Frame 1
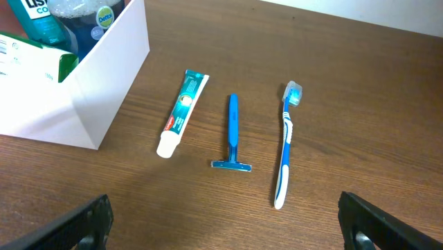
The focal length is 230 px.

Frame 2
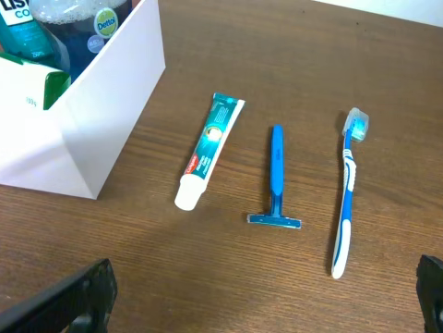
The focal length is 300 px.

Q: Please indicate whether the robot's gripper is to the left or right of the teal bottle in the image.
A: Right.
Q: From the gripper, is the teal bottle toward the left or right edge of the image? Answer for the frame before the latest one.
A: Left.
